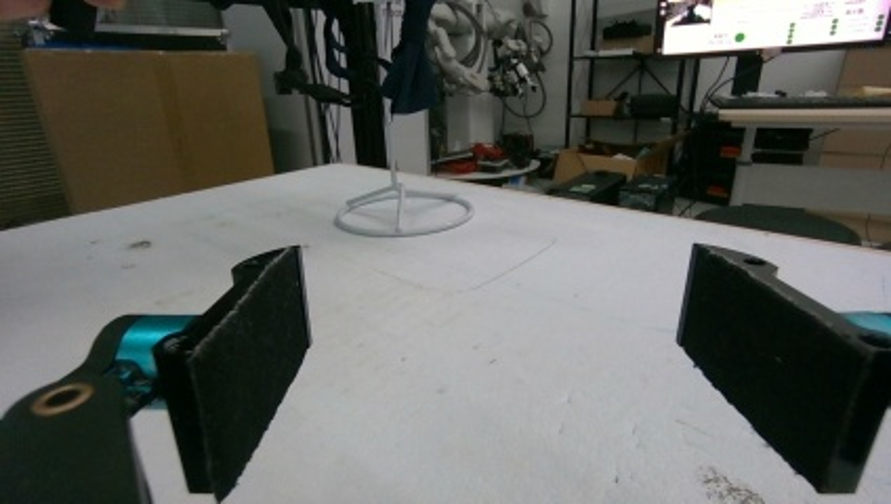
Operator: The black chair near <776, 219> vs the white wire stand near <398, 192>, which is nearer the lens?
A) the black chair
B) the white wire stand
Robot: B) the white wire stand
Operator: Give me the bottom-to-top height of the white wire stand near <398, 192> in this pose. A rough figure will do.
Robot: 0.03 metres.
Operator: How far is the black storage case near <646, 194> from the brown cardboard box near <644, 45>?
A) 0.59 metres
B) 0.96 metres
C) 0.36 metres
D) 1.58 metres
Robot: D) 1.58 metres
